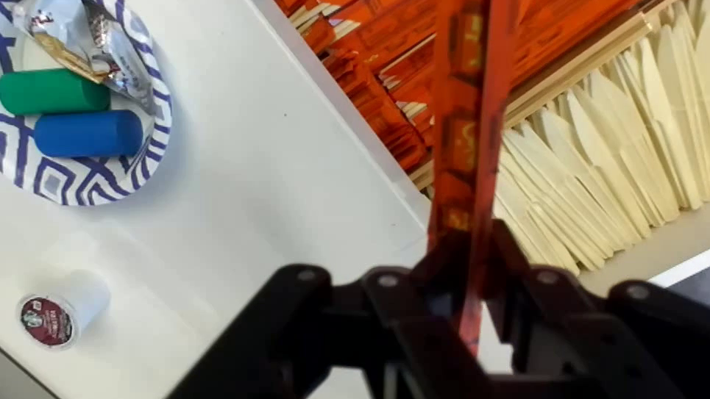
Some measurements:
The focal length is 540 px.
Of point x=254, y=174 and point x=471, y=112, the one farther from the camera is point x=254, y=174.
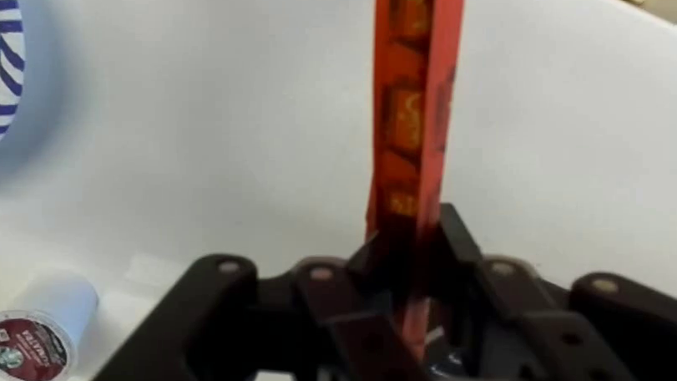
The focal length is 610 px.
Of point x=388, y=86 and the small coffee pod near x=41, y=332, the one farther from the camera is the small coffee pod near x=41, y=332.
